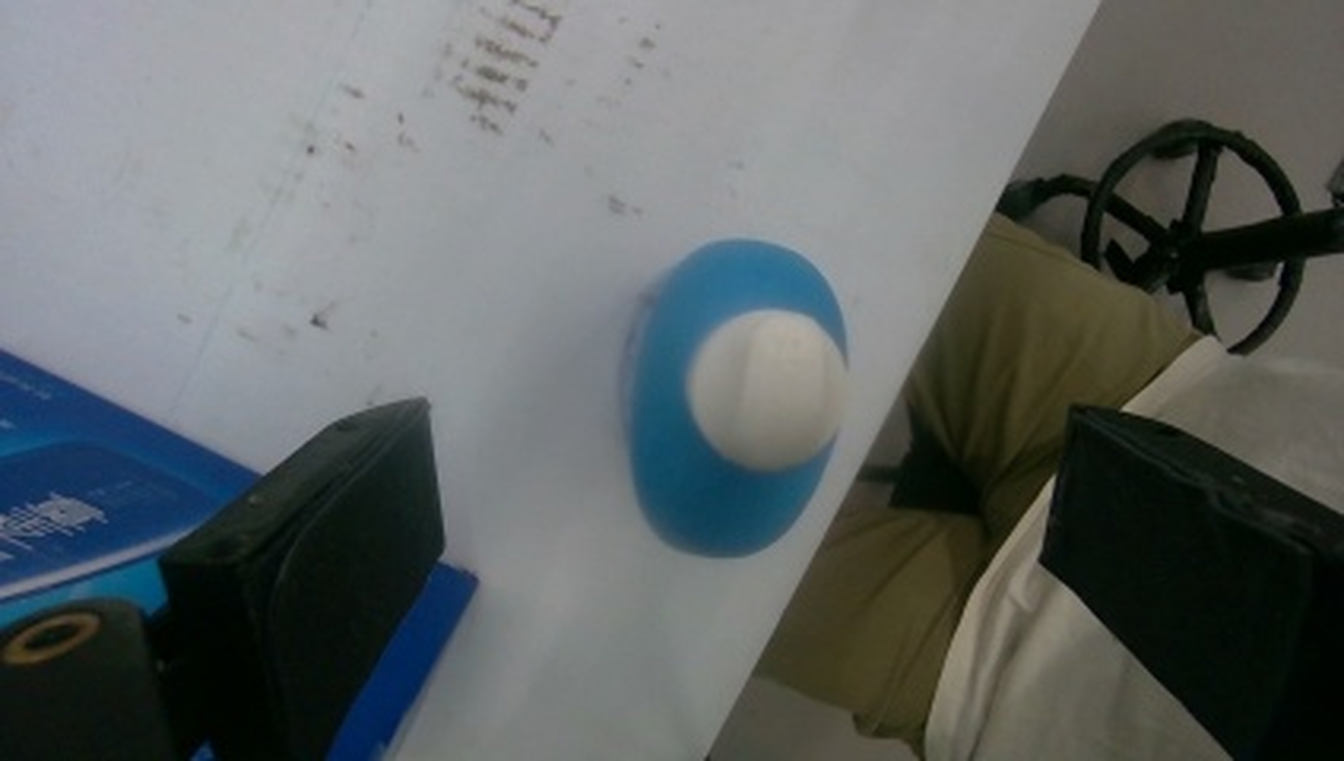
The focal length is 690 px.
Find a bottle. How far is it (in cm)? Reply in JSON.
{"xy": [730, 416], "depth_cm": 13.7}
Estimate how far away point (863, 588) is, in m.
0.487
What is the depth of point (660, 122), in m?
0.318
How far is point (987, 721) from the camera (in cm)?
43.6
